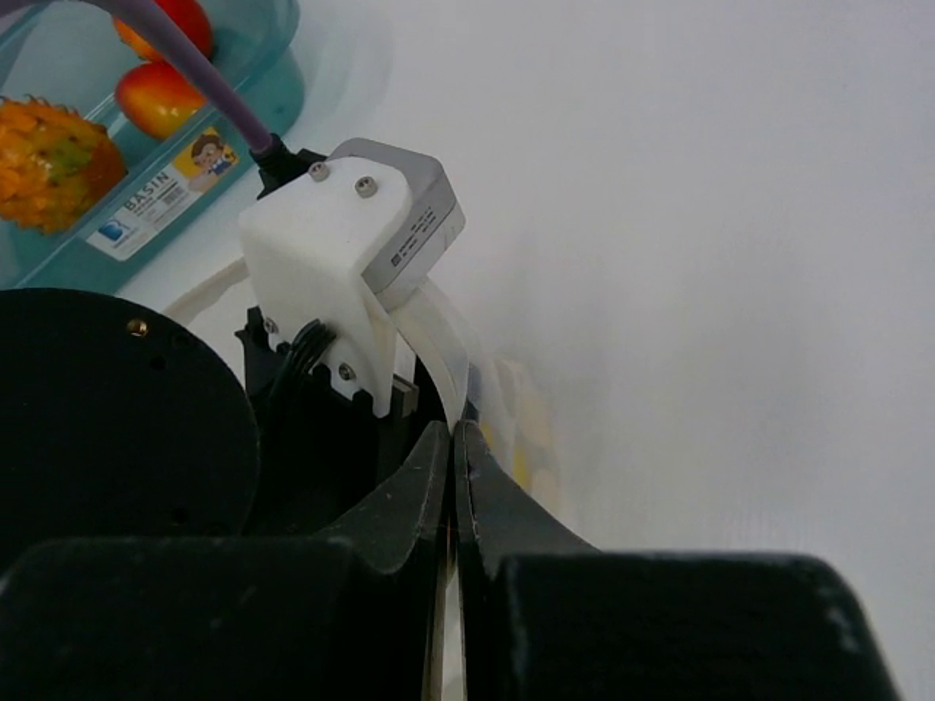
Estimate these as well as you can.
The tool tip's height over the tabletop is 21 cm.
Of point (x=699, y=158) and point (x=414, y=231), point (x=414, y=231) is higher.
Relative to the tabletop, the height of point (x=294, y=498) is 20 cm.
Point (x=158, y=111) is 5 cm above the tabletop.
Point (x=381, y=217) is 23 cm above the tabletop.
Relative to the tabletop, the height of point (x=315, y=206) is 23 cm.
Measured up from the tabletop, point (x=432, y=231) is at 22 cm.
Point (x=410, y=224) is 23 cm above the tabletop.
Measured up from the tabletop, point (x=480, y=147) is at 0 cm.
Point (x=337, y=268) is 23 cm above the tabletop.
